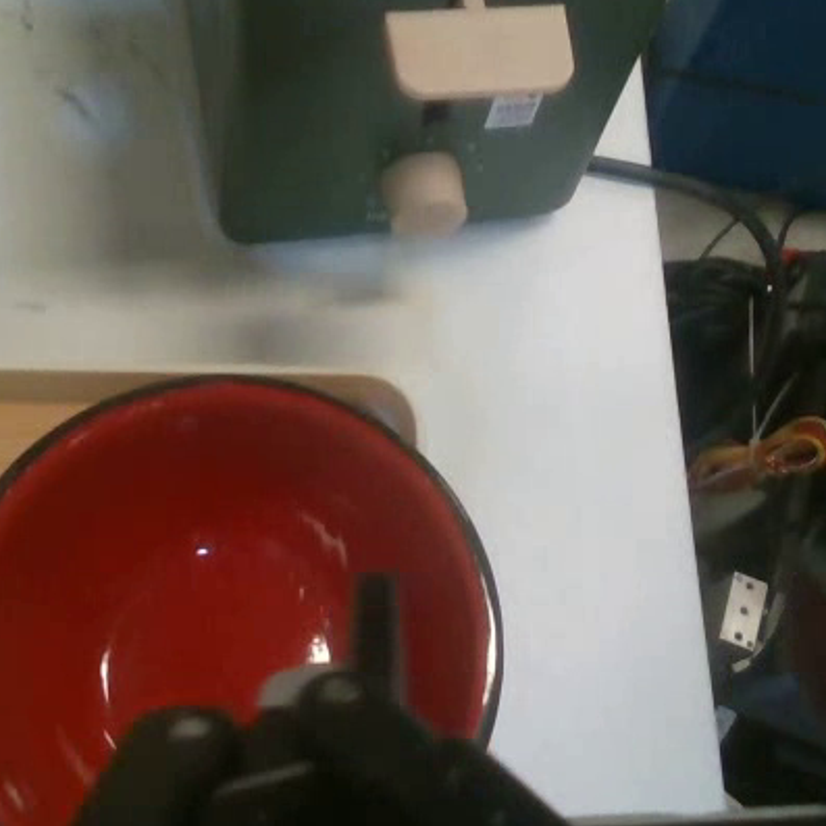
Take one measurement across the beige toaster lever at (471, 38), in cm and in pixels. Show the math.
True size ≈ 5.0 cm
Opposite edges: (387, 45), (569, 31)
Apparent size = √((569 - 387)² + (45 - 31)²) = 183 px
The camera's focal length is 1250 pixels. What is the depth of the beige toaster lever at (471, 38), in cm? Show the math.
Distance = focal length · true size / apparent size = 1250 · 5.0 / 183 = 34.2 cm
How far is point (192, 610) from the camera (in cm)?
40.1
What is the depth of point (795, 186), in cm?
114.0
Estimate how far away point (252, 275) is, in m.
0.466
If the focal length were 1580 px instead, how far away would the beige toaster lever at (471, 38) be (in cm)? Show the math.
Distance = focal length · true size / apparent size = 1580 · 5.0 / 183 = 43.2 cm
